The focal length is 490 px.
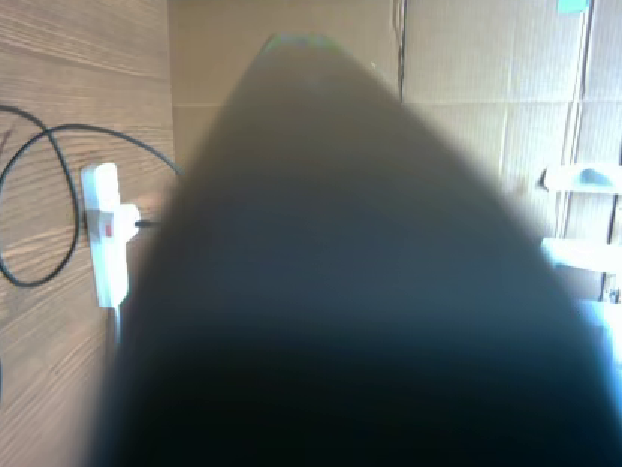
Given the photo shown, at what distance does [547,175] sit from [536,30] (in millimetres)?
252

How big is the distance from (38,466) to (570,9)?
1043 millimetres

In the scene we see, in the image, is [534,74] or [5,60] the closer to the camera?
[5,60]

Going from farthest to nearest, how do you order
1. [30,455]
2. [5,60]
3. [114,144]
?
[114,144]
[30,455]
[5,60]

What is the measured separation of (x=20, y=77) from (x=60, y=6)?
0.13 m

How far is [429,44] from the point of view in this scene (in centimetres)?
88.1

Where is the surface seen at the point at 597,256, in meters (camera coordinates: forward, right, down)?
(0.948, 0.522, 0.042)

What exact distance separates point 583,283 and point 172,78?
879mm

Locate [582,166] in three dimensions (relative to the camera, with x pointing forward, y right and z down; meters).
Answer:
(0.912, 0.478, -0.118)

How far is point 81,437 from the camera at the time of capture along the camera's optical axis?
635mm

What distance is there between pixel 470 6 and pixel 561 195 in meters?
0.37

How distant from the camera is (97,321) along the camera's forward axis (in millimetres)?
674

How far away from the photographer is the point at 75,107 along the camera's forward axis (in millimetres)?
602

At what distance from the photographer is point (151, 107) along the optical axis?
848 mm

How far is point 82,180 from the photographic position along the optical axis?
0.62 metres

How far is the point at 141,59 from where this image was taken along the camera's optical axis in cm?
80.0

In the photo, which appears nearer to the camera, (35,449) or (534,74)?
(35,449)

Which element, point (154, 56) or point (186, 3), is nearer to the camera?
point (154, 56)

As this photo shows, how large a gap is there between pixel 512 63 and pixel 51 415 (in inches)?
35.41

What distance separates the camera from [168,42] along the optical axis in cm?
91.3

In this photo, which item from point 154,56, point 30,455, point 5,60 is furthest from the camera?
point 154,56

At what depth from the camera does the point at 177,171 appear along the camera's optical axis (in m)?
0.98

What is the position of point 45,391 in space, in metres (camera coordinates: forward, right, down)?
(0.551, -0.318, 0.189)
